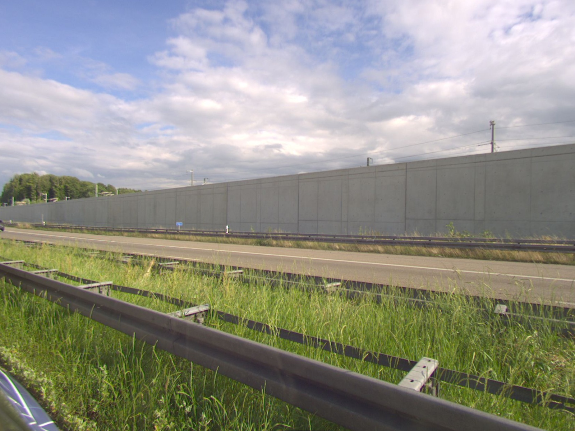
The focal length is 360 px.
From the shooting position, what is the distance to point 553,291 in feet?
26.6

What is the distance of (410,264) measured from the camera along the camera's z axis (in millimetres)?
13700

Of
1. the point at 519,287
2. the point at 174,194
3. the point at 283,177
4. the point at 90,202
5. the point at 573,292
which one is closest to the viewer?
the point at 573,292

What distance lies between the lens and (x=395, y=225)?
1009 inches

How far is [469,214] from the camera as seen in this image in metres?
22.2

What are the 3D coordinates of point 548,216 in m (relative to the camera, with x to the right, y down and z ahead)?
(14.60, 0.04, 19.52)

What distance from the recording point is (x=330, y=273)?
11.3 m

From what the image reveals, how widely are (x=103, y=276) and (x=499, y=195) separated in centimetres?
2167

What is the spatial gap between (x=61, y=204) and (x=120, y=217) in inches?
1043

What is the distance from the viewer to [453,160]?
22.9 m

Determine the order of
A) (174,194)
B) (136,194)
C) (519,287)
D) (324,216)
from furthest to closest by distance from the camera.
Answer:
(136,194)
(174,194)
(324,216)
(519,287)

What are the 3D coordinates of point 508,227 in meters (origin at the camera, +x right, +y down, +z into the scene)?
(13.13, 0.71, 20.78)

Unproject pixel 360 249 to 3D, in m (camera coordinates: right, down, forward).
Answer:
(4.23, 1.89, 20.47)

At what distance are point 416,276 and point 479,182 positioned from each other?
571 inches

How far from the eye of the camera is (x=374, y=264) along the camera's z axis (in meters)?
13.3

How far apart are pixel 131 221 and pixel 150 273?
49.9 m

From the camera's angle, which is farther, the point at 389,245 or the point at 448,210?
the point at 448,210

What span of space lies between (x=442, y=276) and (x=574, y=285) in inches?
124

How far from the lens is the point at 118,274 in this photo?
6952mm

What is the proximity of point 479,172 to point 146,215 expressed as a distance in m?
42.1

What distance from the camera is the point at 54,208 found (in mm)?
76128

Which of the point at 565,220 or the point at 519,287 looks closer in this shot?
the point at 519,287

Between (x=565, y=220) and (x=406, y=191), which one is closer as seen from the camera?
(x=565, y=220)
